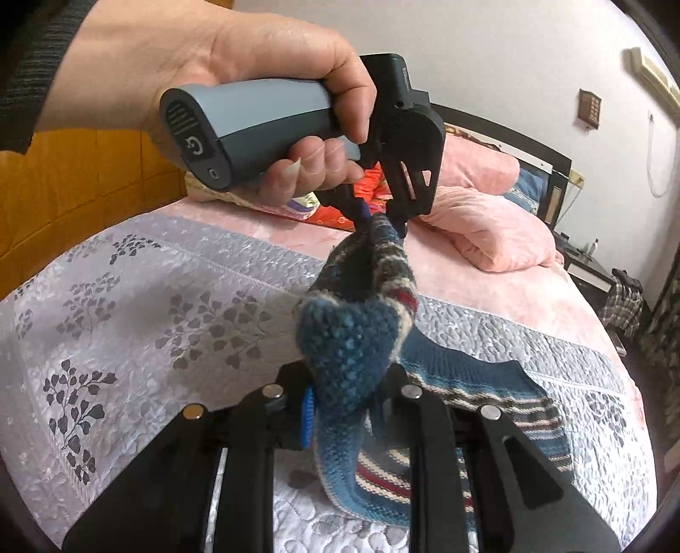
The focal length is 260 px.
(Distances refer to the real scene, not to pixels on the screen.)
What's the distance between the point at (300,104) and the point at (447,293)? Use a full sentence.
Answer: distance from the point at (300,104) to the point at (447,293) is roughly 583 millimetres
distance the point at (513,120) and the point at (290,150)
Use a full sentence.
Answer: Going straight from the point at (513,120) to the point at (290,150) covers 1800 millimetres.
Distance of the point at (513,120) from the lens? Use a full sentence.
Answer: Looking through the camera, the point at (513,120) is about 1154 millimetres away.
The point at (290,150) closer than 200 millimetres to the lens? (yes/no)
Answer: Yes
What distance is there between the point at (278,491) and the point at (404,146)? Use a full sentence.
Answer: The real-world distance between the point at (278,491) and the point at (404,146) is approximately 340 millimetres.
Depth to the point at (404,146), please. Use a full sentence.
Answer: Seen from the camera, the point at (404,146) lies at a depth of 155 millimetres.
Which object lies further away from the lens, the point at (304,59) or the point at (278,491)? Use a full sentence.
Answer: Comparing the point at (304,59) with the point at (278,491), the object at greater depth is the point at (278,491).
